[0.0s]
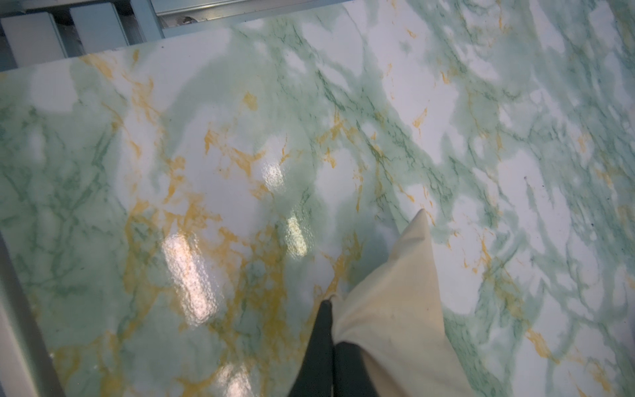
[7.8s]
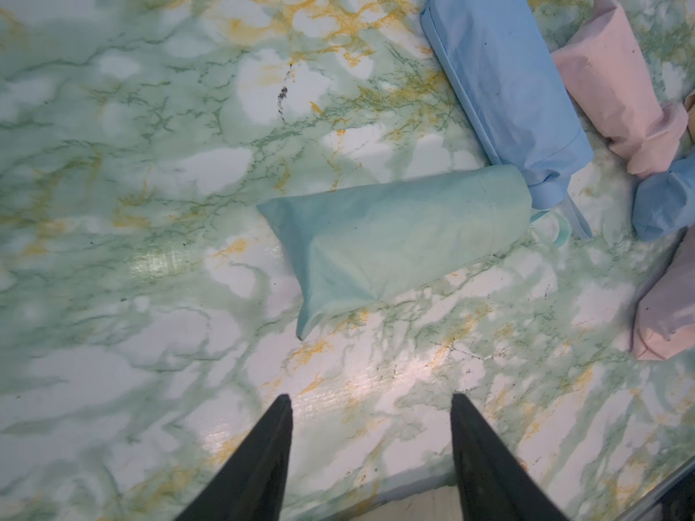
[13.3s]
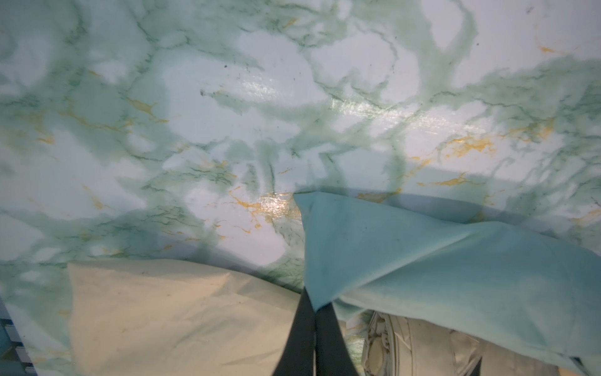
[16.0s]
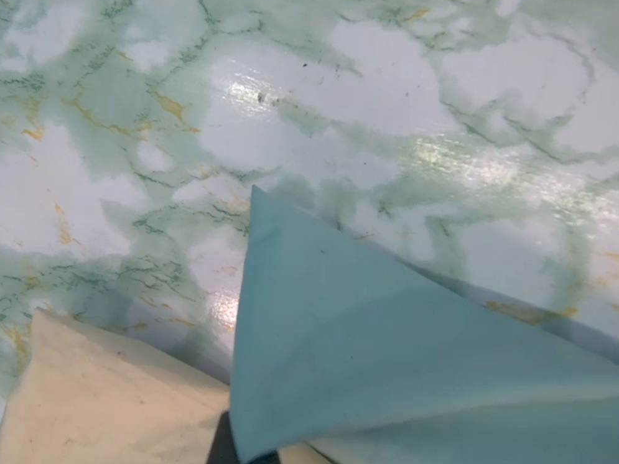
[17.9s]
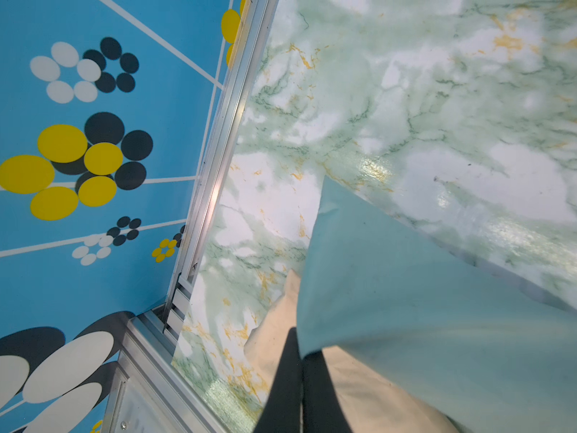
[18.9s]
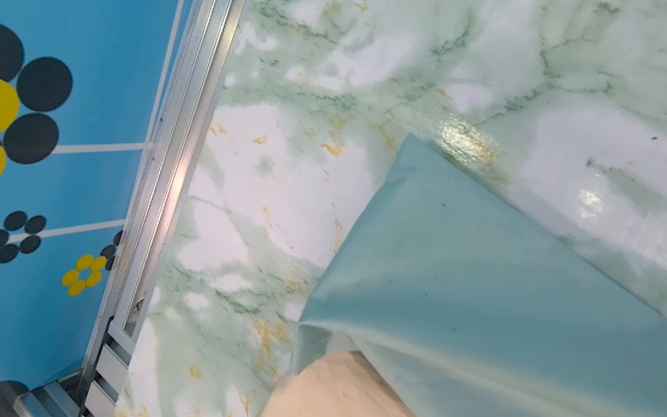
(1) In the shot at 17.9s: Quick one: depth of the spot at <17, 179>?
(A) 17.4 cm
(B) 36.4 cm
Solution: A
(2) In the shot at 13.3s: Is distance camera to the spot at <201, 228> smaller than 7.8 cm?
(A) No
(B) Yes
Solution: A
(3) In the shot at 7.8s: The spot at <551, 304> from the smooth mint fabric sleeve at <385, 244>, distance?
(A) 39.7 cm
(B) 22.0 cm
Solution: B
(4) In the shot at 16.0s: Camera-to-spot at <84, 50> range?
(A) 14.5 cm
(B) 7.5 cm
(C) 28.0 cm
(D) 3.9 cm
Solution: A
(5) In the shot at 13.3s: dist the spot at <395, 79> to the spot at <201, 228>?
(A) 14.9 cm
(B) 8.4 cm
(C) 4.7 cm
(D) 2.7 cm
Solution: A
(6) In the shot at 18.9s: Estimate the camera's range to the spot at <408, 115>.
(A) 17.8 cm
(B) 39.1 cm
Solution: A
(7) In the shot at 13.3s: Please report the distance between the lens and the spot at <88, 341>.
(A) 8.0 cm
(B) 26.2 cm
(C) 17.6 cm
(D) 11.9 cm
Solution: D
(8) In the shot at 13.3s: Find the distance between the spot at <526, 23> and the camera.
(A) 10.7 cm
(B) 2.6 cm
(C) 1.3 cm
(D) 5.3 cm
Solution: A
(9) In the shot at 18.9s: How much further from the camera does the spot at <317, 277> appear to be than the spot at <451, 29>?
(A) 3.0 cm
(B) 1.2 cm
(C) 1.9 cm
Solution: A
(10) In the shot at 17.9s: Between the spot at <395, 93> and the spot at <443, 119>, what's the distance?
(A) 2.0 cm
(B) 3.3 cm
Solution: B
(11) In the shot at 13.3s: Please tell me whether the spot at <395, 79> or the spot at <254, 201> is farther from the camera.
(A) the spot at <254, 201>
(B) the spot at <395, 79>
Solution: A
